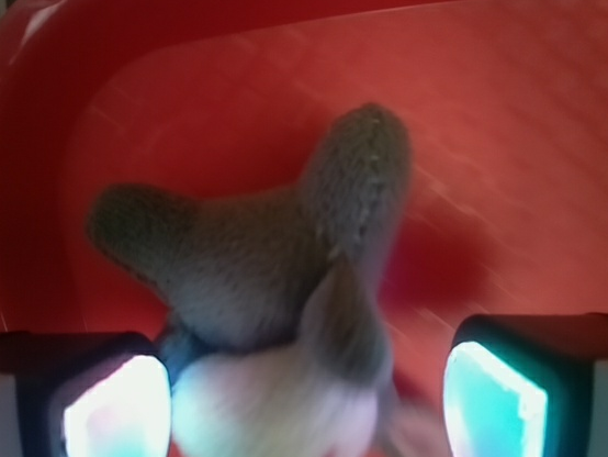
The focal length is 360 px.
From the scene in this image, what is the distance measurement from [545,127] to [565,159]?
10mm

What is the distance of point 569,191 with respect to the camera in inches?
3.76

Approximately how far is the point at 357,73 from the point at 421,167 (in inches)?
1.14

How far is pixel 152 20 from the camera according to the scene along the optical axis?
0.271 feet

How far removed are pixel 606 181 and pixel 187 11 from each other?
11.8cm

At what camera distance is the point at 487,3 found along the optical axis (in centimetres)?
8.6

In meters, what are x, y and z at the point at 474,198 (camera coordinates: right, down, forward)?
(0.045, -0.008, 0.095)

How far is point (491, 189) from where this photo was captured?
9.5 cm

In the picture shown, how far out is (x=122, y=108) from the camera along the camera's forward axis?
89 millimetres

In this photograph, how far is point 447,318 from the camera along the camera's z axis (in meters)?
0.098

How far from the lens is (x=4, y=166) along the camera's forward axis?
8.5 centimetres

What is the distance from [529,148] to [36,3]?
0.127 metres

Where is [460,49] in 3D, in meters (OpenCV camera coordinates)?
(0.039, -0.044, 0.088)

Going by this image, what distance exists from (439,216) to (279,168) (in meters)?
0.044

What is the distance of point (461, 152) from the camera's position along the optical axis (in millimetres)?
93

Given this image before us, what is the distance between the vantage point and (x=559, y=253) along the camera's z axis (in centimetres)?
9.8

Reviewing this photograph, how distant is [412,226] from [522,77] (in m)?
0.047

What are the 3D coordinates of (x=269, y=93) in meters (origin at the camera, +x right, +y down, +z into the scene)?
(-0.008, -0.033, 0.088)
